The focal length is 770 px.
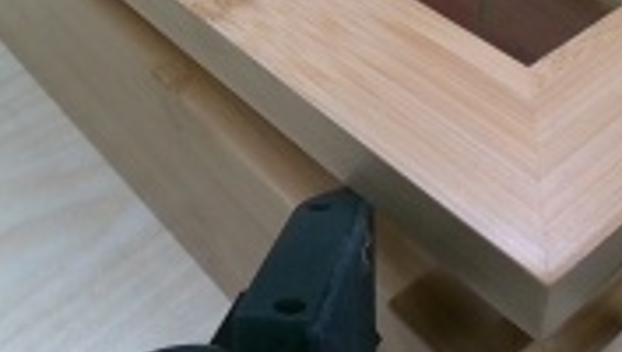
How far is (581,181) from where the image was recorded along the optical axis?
8.0cm

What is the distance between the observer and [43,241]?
0.706 ft

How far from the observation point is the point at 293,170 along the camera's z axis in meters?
0.109

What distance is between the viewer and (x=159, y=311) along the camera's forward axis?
199mm

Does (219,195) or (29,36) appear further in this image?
(29,36)

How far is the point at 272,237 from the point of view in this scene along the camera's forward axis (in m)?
0.126

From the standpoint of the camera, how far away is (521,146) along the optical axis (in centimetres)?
8.4

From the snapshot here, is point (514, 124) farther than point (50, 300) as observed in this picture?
No

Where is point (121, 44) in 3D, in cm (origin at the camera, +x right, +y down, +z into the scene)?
(-3.2, -2.3, 14.4)

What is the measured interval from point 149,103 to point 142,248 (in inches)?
2.73

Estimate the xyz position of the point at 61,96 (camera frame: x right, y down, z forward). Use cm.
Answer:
(-6.7, -2.2, 23.0)

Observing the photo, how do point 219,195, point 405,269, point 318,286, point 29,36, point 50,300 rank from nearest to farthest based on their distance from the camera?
point 318,286
point 405,269
point 219,195
point 50,300
point 29,36

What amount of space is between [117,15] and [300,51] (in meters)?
0.057

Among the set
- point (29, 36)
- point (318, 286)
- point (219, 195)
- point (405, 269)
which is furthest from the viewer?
point (29, 36)

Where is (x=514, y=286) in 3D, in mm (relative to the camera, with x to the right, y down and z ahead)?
(21, 12, 77)

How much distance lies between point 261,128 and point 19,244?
123 mm

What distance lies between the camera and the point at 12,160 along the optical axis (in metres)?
0.234

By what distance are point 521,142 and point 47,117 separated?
0.620ft

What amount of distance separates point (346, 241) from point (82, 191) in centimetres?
15.5

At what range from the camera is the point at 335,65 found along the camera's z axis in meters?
0.095

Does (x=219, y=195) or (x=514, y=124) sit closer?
(x=514, y=124)

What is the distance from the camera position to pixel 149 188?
0.203 metres
